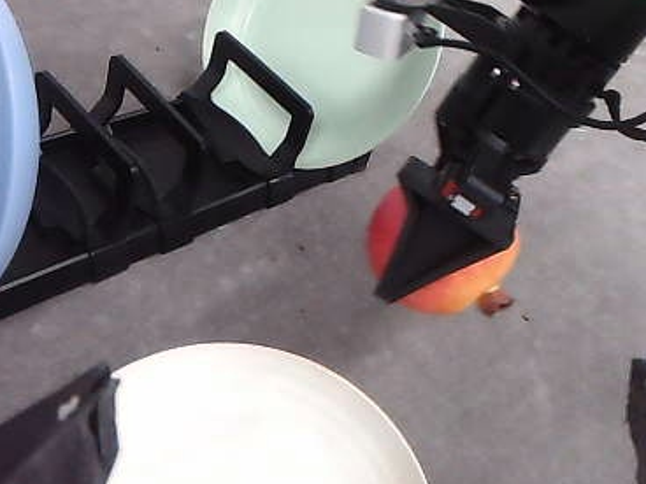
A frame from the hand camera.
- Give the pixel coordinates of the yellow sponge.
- Not in frame.
- Can the camera see the green plate right now? (Y/N)
- Y.
- Is pixel [81, 183] less than 70 centimetres out from the lens? (Y/N)
- Y.
